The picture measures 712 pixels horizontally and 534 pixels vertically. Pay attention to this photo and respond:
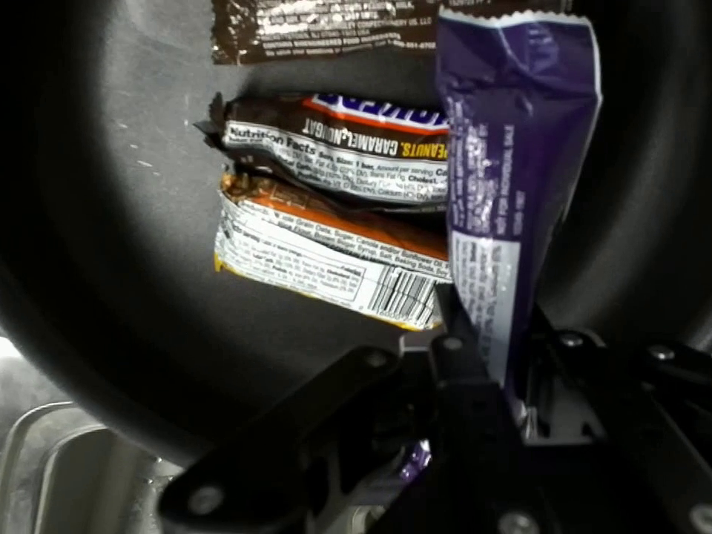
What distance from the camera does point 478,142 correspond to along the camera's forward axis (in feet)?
0.39

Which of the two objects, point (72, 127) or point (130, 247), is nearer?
point (72, 127)

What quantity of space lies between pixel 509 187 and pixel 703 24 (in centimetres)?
12.5

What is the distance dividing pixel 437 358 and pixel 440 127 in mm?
107

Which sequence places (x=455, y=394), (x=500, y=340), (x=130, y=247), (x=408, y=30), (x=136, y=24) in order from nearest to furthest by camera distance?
(x=455, y=394), (x=500, y=340), (x=408, y=30), (x=136, y=24), (x=130, y=247)

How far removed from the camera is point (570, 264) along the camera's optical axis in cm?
23.6

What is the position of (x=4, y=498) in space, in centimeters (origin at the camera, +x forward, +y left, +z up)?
(32.2, 20.0, -13.2)

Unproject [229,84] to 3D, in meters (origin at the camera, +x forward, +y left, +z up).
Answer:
(0.211, 0.049, 0.071)

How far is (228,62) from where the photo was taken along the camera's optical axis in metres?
0.19

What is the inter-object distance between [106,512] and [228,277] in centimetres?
34.1

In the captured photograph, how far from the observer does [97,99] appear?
0.693 feet

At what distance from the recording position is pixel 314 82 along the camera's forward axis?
20.9 centimetres

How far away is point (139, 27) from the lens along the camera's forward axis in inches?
7.98

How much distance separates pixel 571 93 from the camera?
110 millimetres

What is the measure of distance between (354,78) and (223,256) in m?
0.09

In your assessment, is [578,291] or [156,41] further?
[578,291]

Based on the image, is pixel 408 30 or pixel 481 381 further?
pixel 408 30

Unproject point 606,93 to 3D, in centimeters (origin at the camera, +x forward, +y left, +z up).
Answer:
(20.5, -9.7, 6.7)

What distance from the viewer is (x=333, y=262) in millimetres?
214

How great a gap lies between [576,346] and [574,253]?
124 millimetres

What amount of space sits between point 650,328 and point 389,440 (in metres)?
0.15

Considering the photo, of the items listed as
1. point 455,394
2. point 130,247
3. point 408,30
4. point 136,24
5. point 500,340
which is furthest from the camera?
point 130,247

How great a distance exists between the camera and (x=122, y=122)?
217 millimetres
